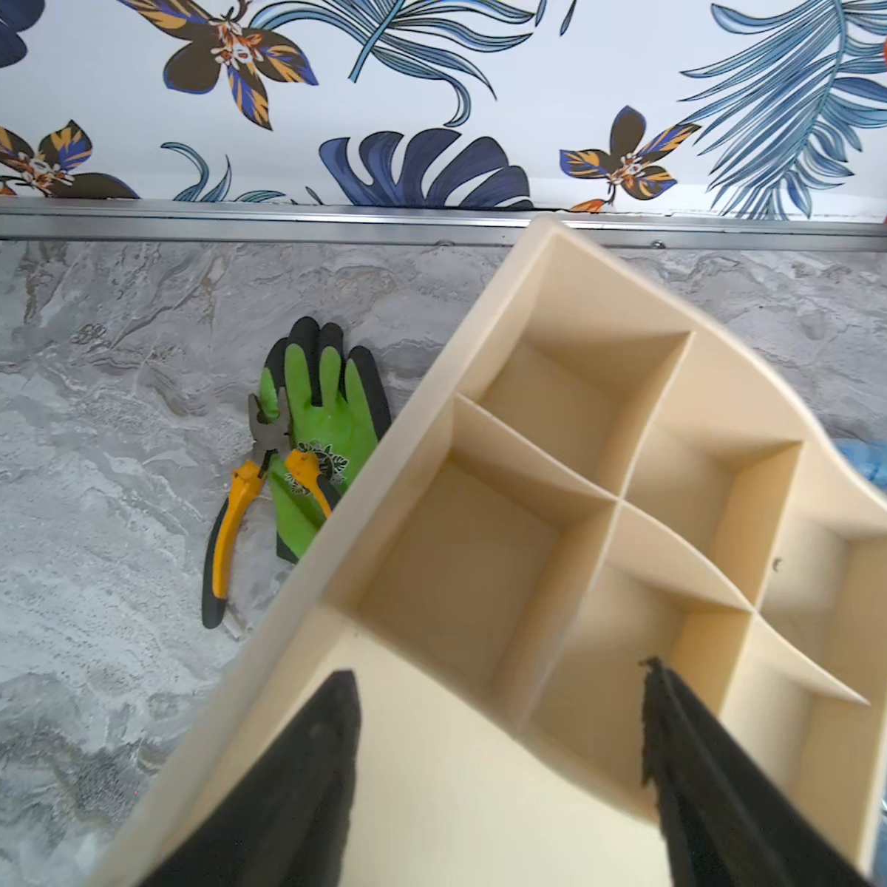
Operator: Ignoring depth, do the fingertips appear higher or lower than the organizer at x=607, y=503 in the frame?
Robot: lower
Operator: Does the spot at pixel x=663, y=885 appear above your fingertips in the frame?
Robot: no
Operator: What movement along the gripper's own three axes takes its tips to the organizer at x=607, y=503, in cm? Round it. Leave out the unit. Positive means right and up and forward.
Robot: [3, 1, 4]
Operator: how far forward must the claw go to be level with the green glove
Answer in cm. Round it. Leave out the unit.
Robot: 29
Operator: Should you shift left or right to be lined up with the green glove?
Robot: left
